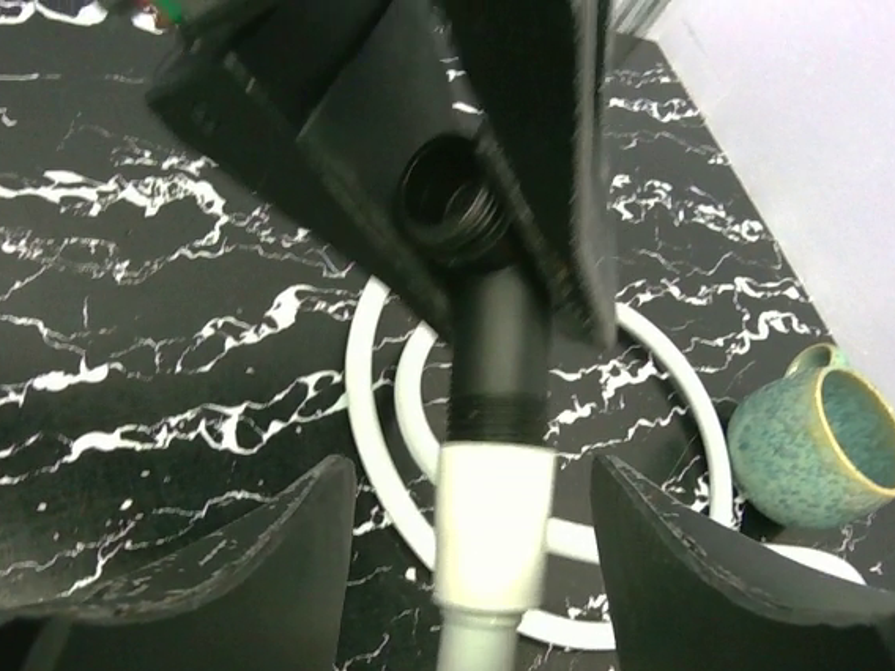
<question>Distance of the teal mug at (x=815, y=441) from the lens? No need to be exact.</question>
<answer>38 centimeters</answer>
<question>narrower than 5 centimeters, the teal mug at (x=815, y=441)? Reply YES or NO.</question>
<answer>NO</answer>
